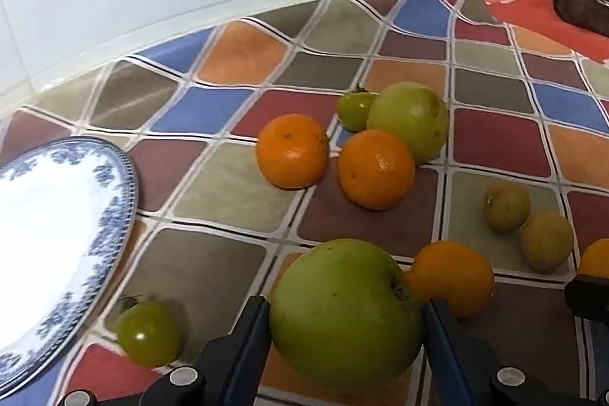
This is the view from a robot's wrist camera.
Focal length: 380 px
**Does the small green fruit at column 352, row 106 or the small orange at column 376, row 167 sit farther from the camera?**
The small green fruit

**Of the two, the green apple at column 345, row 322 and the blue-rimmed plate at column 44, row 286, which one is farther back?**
The blue-rimmed plate

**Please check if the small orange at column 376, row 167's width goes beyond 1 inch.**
Yep

